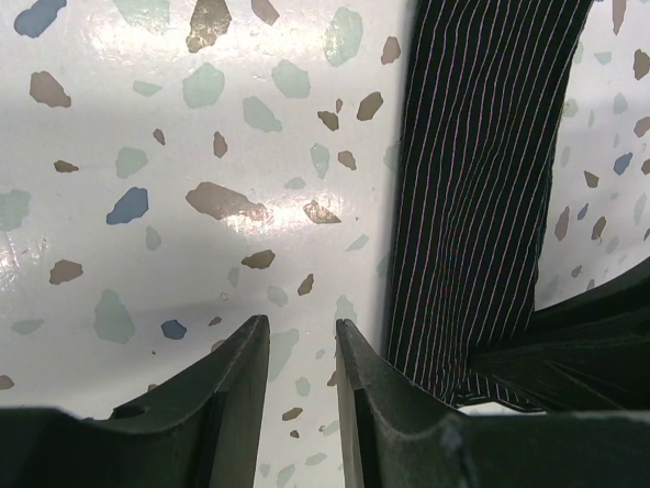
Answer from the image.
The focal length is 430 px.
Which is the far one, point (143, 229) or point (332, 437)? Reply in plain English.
My answer is point (332, 437).
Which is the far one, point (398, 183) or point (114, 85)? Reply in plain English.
My answer is point (398, 183).
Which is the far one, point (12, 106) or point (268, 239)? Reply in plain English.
My answer is point (268, 239).
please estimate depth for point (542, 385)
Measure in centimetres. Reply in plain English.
About 20.4 centimetres from the camera.
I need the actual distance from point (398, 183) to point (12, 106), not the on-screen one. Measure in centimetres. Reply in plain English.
Roughly 14.0 centimetres.
